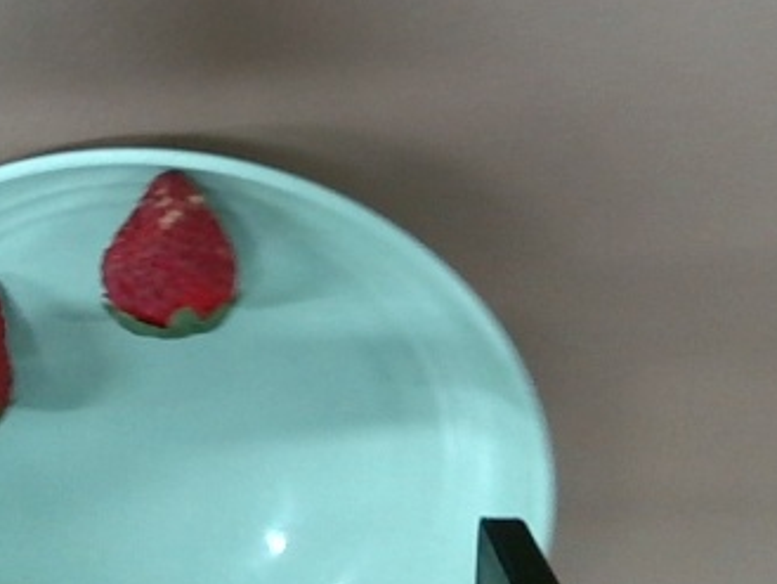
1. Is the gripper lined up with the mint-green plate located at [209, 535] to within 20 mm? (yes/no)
No.
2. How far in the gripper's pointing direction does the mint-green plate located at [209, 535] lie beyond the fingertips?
8.5 cm.
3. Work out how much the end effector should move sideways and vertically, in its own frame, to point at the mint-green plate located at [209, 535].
Left by 0.6 cm, down by 4.1 cm.
